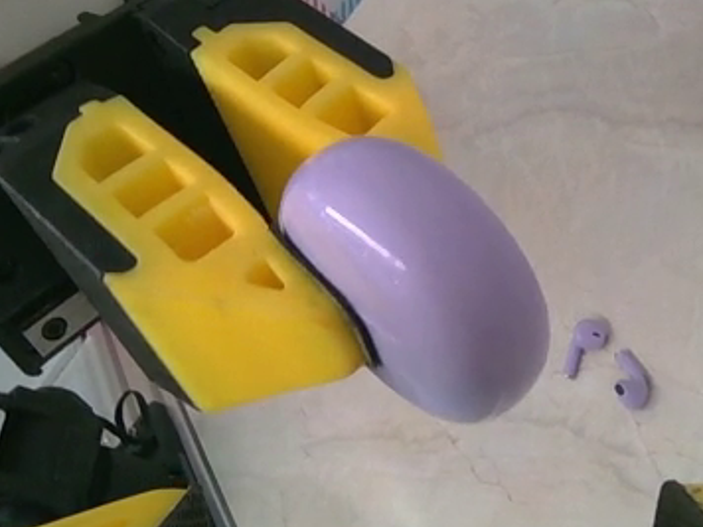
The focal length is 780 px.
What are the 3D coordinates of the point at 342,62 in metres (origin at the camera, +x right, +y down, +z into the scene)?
(-0.001, -0.038, 0.145)

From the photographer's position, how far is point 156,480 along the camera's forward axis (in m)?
0.55

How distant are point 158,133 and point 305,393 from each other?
16.26 inches

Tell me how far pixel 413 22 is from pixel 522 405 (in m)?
0.38

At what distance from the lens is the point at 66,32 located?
15.9 cm

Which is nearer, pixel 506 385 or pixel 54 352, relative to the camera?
pixel 506 385

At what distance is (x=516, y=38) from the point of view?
1.796ft

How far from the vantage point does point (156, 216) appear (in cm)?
12.8

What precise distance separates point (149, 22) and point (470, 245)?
86 mm

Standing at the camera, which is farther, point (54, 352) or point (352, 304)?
point (54, 352)

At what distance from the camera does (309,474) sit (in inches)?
19.56

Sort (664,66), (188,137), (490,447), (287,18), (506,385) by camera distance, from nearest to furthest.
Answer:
(506,385) < (287,18) < (188,137) < (490,447) < (664,66)

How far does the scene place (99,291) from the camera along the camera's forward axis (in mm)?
129

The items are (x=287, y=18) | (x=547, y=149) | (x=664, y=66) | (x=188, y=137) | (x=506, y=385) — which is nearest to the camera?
(x=506, y=385)

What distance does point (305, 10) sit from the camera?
15.4 centimetres

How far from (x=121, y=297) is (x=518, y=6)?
509 millimetres

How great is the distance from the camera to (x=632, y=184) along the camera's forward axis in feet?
1.37

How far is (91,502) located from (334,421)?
6.36 inches

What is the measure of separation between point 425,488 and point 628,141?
22.6 cm

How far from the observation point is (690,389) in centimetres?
34.3

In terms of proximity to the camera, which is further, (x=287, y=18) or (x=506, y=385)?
(x=287, y=18)

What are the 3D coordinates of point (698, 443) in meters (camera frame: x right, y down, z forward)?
(0.151, 0.079, 0.329)

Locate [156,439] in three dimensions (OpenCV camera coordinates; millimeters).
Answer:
(-147, 133, 609)
